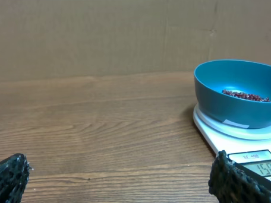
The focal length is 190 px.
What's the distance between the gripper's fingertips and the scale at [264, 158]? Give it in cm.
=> Distance is 28.5 cm.
